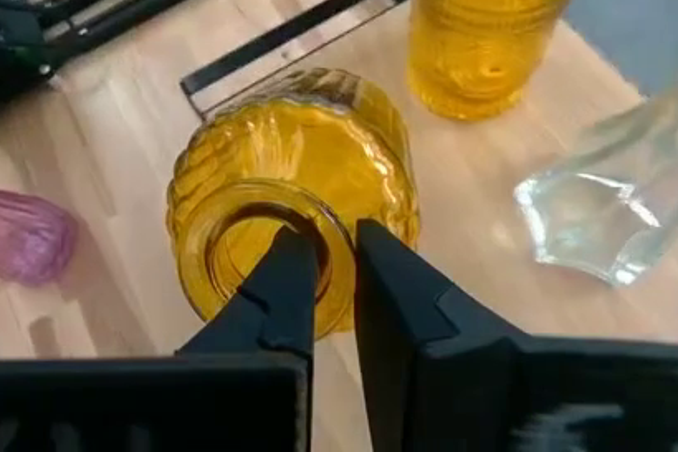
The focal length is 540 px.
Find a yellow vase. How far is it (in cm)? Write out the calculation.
Position in the image: (295, 161)
Edges: (167, 224), (414, 189)
Apparent size = √((414 − 167)² + (224 − 189)²) = 249 px
Real size ≈ 5.6 cm
Depth = focal length × real size / apparent size = 540 × 5.6 / 249 = 12.1 cm
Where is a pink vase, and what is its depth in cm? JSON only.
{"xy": [12, 229], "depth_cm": 39.9}
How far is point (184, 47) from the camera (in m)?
0.512
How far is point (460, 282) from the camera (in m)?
0.244
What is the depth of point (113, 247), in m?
0.437
